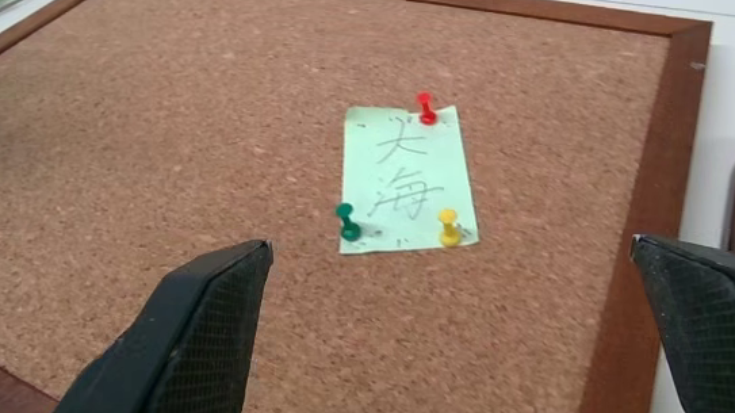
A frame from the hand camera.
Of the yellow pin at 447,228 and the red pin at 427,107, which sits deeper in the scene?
the red pin
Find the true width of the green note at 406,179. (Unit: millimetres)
roughly 50 millimetres
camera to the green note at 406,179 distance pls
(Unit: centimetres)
roughly 21.2 centimetres
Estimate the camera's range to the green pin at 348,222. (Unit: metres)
roughly 0.193 metres
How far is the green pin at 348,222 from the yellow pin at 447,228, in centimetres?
roughly 3.6 centimetres
